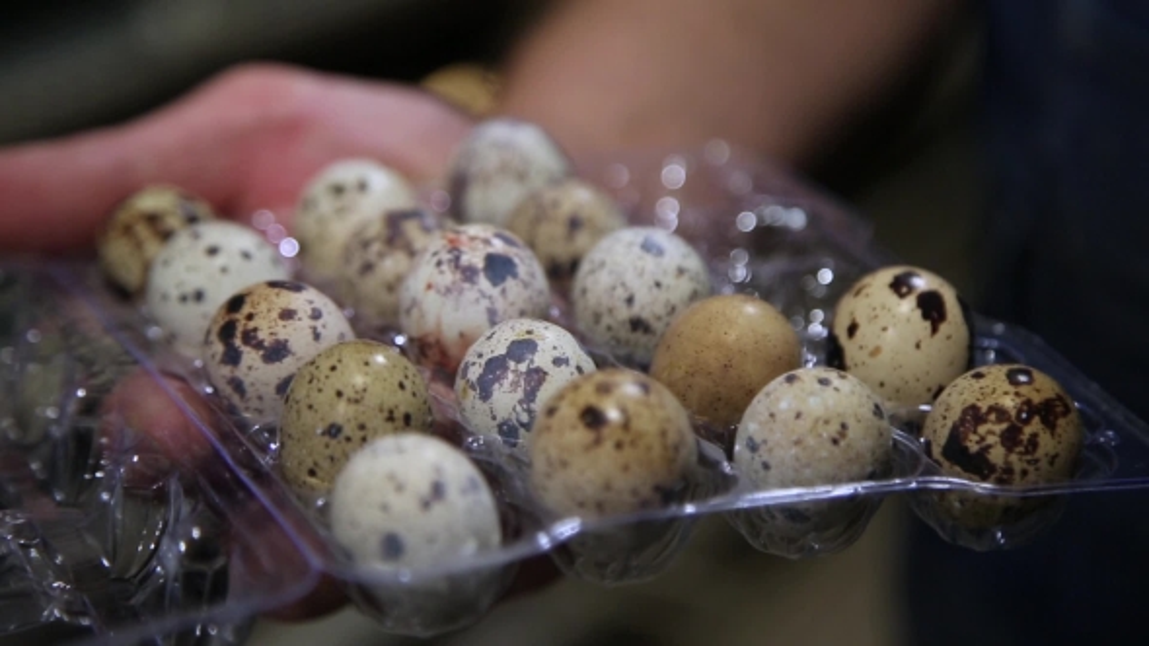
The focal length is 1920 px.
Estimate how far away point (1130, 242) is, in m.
0.379
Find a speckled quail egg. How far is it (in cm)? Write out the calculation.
Pixel: (811, 456)
Endpoints: (781, 553), (836, 370)
Size in pixels = √((836 - 781)² + (553 - 370)²) = 191 px
Actual size ≈ 3.1 cm
Depth = focal length · actual size / size in pixels = 1920 · 3.1 / 191 = 31.2 cm
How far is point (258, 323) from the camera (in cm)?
33.9
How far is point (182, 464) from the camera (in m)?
0.335
